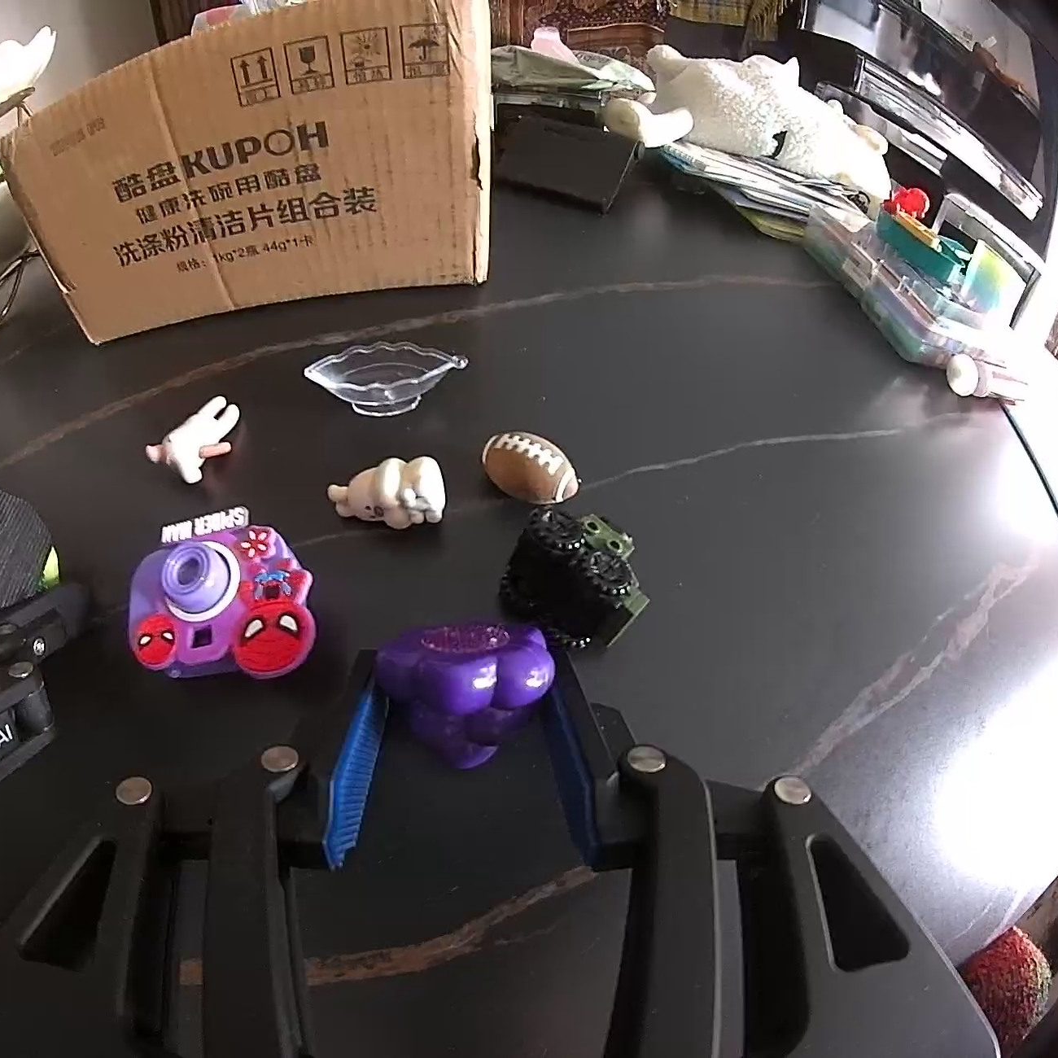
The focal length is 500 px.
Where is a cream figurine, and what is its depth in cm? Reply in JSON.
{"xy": [394, 493], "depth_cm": 14.4}
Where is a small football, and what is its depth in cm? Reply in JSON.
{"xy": [529, 465], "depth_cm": 14.8}
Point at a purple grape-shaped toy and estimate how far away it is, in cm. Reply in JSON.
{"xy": [468, 683], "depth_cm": 9.3}
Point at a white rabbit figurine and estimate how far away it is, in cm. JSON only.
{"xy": [195, 443], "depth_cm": 16.7}
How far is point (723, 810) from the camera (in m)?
0.064
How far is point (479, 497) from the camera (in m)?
0.164
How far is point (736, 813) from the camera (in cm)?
6.3
